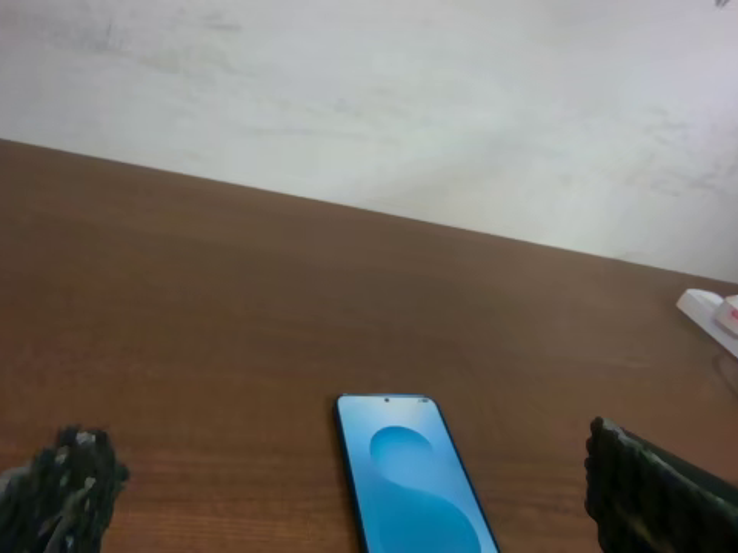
closest to lens, the spot at <359, 201> or the spot at <100, 214>:
The spot at <100, 214>
closest to lens, the spot at <624, 304> or the spot at <561, 496>:
The spot at <561, 496>
depth reading for the spot at <574, 25>:
55.5 centimetres
depth of the spot at <186, 52>:
51.6 centimetres
